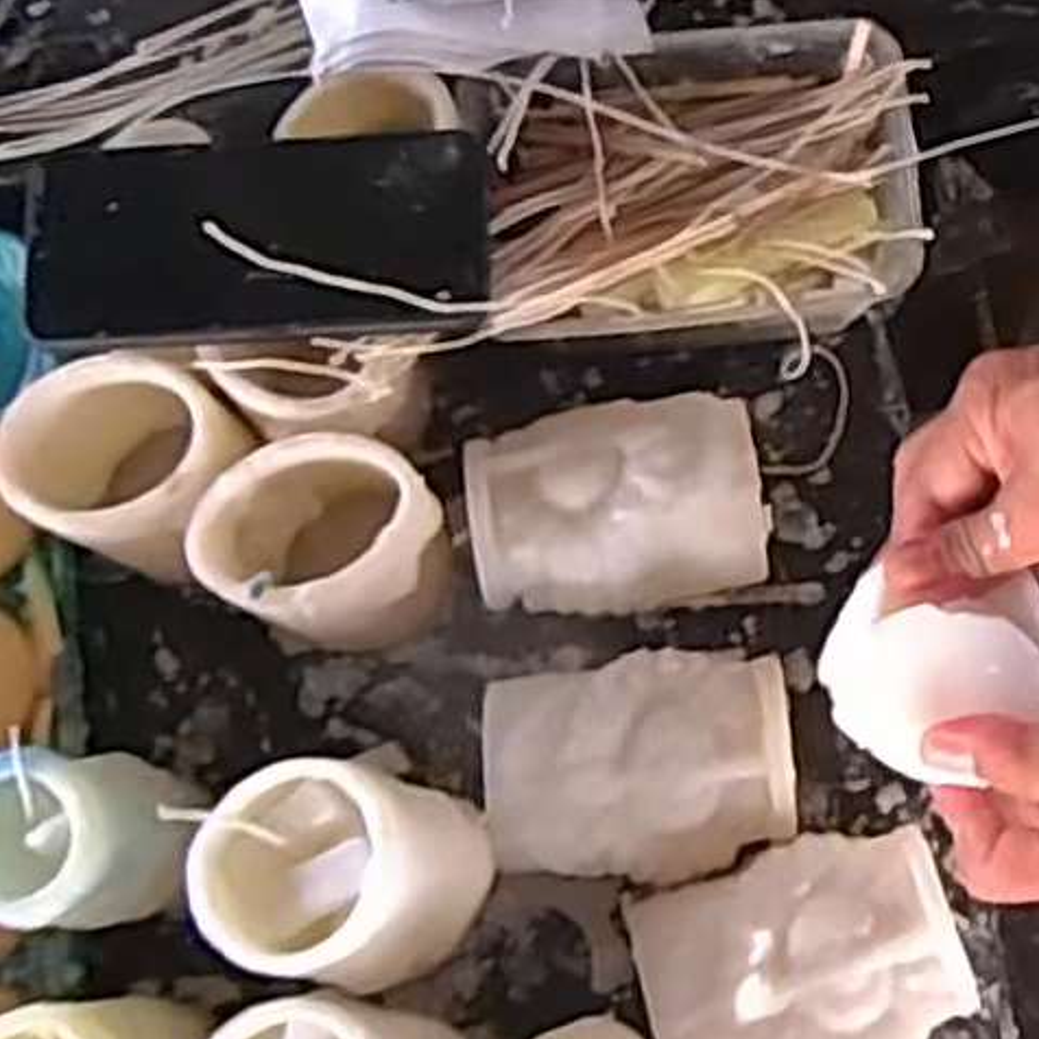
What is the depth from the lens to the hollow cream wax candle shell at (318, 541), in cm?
53.7
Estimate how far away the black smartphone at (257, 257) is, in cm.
51.3
